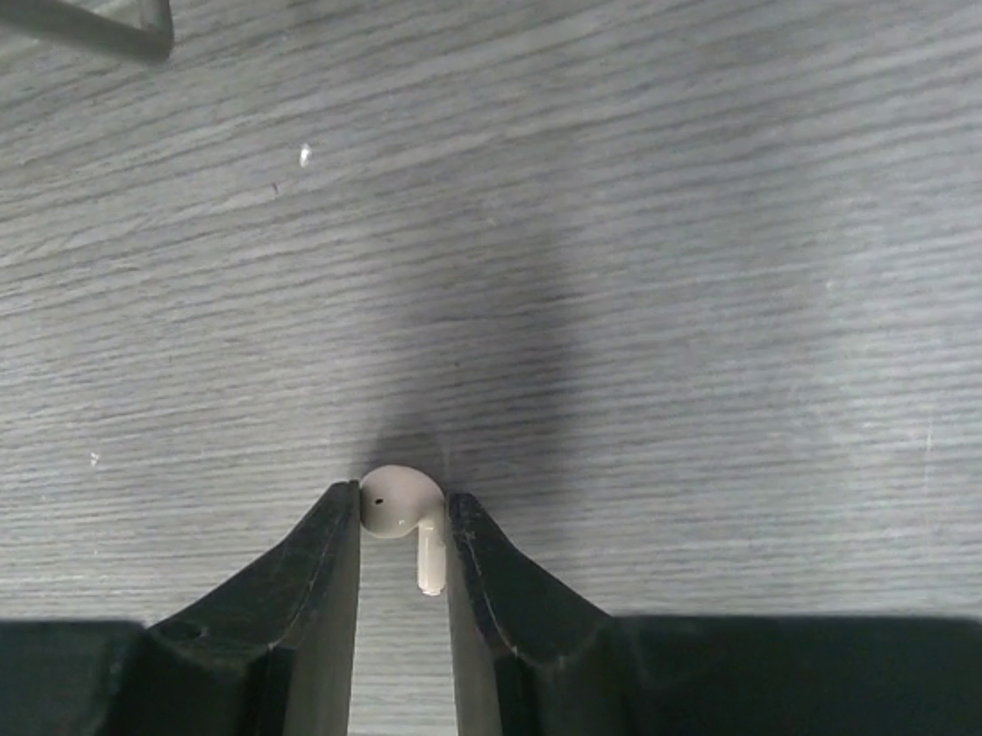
fingers to the white earbud how far
(Unit: mm)
=> approx. 4 mm
